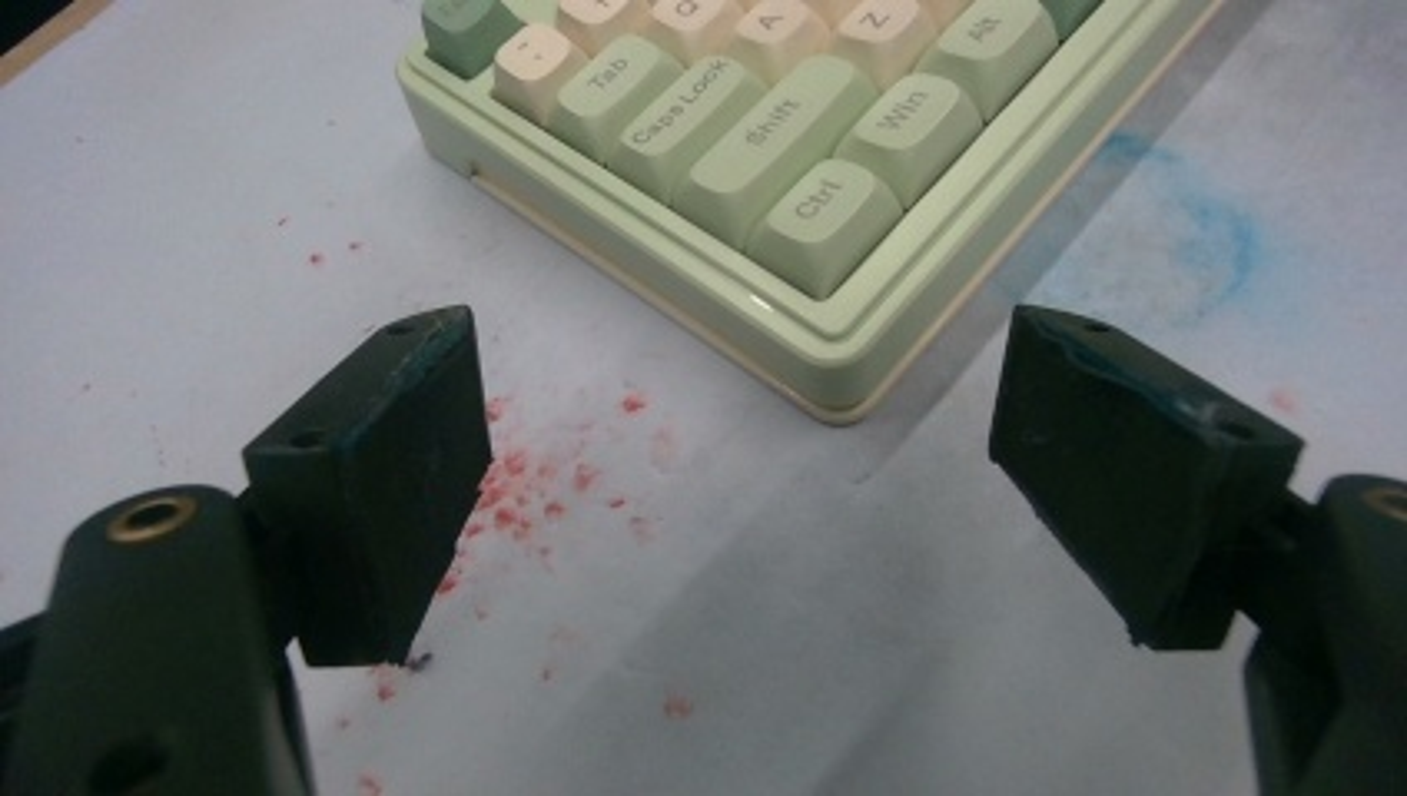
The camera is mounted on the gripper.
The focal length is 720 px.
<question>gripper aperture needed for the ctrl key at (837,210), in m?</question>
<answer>0.016 m.</answer>
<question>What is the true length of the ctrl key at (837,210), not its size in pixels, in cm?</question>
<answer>2.3 cm.</answer>
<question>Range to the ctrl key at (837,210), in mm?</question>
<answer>119 mm.</answer>
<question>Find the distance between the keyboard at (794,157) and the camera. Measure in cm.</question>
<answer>12.8 cm.</answer>
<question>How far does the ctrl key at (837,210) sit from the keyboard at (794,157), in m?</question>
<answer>0.016 m.</answer>
